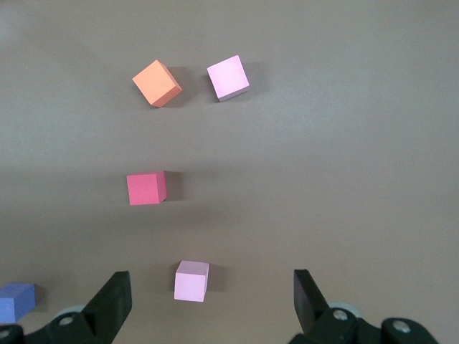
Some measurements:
To pick up the pink block located at (x=226, y=74), how wide is it across? I need it in mm. Answer in JSON. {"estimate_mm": 62}
Is the light blue block located at (x=16, y=295) nearer the camera than the pink block located at (x=226, y=74), or is it the reverse? Answer in JSON. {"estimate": "pink block"}
